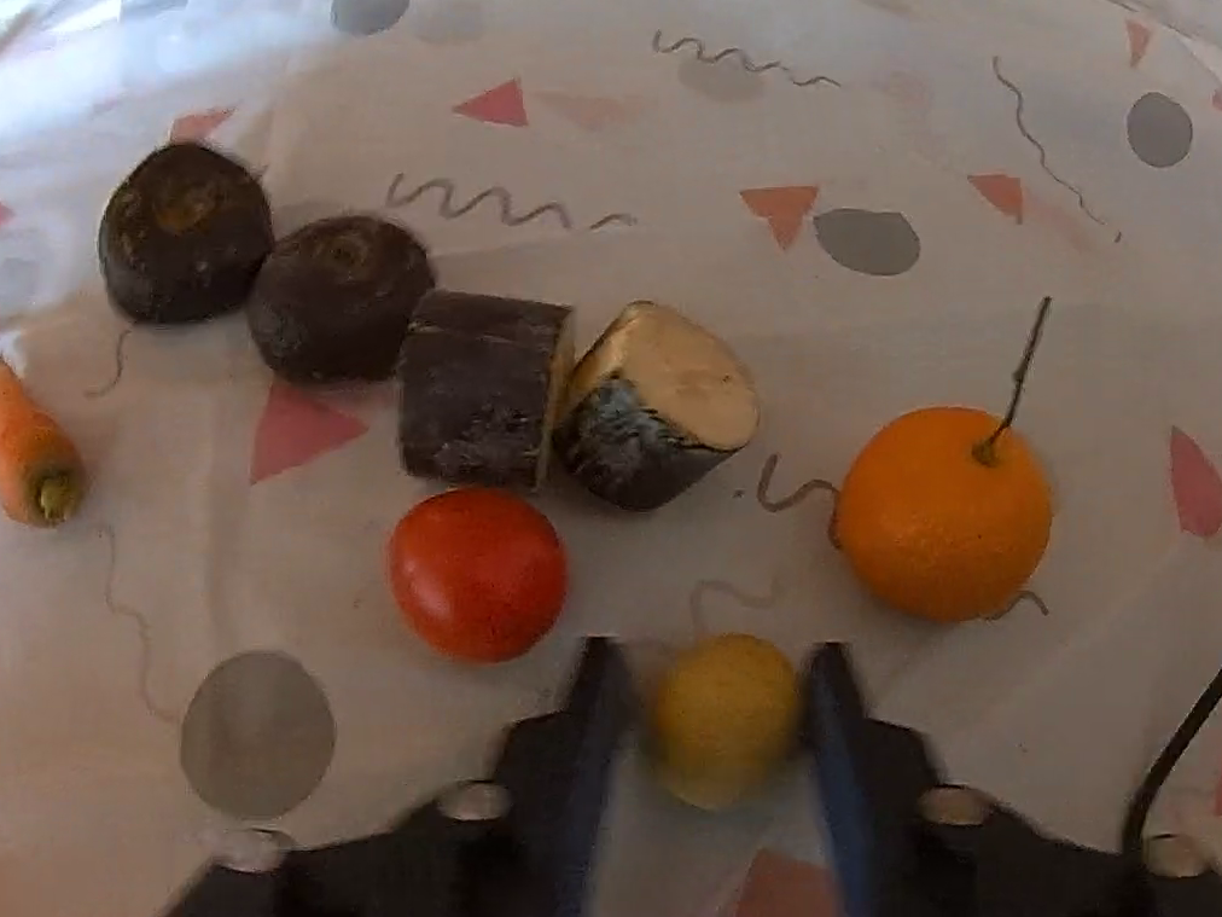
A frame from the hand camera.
Depth-wise, which is further back, the stem at (1018,389) or the small yellow fruit at (722,718)? the stem
For this image, determine the depth of the red tomato at (477,574). No need to be exact. 4 inches
In the real world, how wide is the small yellow fruit at (722,718)? No need to be exact. 1 inch
